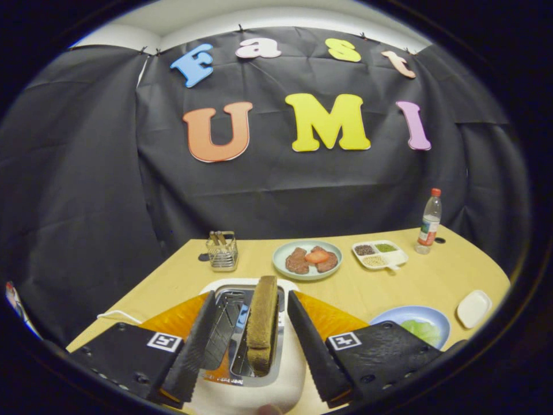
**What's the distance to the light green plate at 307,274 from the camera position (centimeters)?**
46 cm

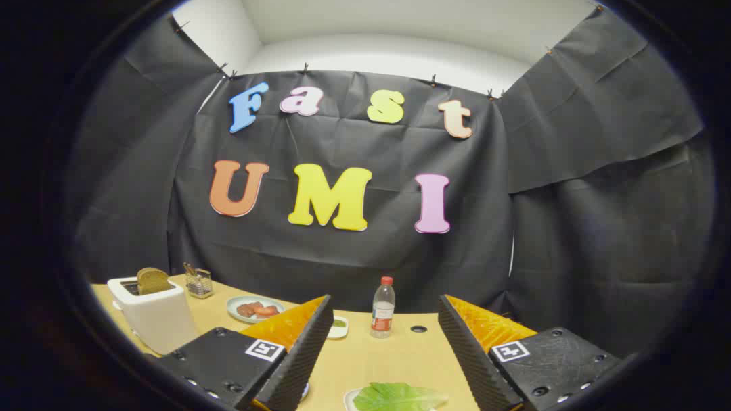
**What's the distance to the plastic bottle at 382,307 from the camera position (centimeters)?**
54 cm

